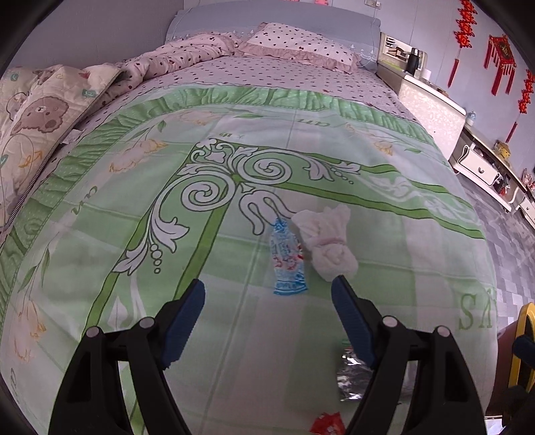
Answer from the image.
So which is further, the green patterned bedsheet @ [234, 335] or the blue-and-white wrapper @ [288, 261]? blue-and-white wrapper
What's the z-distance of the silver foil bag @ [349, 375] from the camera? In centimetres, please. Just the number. 12.9
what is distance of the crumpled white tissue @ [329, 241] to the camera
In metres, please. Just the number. 0.175
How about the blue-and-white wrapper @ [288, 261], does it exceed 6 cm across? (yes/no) no
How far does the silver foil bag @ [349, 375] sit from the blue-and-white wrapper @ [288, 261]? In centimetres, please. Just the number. 11.8
